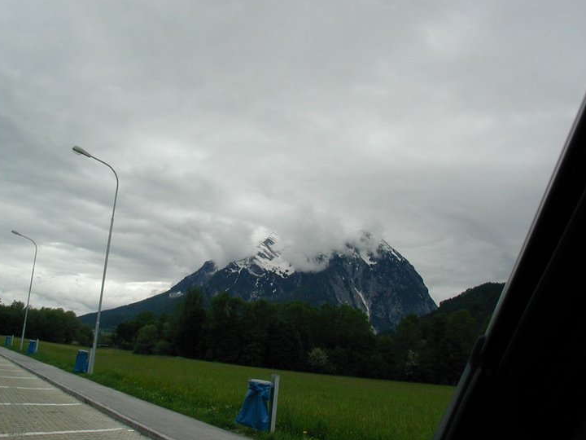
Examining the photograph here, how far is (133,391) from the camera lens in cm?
1847

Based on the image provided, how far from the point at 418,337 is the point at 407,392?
26577 mm

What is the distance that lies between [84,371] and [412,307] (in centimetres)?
2190

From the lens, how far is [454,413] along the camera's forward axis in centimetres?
209

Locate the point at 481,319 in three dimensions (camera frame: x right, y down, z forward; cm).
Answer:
(71, 38, 208)

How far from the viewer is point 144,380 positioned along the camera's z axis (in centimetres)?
2301

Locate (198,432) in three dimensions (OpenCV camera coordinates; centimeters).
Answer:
(-193, 437, 1128)

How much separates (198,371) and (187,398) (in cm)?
2568

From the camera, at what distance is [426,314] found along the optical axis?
13.3 ft

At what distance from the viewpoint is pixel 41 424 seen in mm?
11030

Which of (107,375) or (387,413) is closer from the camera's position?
(387,413)

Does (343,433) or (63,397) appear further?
(63,397)

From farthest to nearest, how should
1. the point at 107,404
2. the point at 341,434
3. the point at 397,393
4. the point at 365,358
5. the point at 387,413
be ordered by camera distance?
the point at 365,358 → the point at 397,393 → the point at 387,413 → the point at 107,404 → the point at 341,434

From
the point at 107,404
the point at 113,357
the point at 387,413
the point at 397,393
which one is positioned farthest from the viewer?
the point at 113,357

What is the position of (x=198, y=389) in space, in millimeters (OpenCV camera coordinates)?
(-3690, 6577, 21321)

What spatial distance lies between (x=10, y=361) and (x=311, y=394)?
1799 cm

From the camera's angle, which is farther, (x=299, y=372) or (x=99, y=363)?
(x=299, y=372)

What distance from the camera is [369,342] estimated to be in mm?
73943

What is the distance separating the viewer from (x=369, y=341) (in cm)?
7451

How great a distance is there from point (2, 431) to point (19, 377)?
537 inches

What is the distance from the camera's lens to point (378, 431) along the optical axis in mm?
12210

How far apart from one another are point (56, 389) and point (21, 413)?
6.89 metres

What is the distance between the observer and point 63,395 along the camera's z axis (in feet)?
55.4
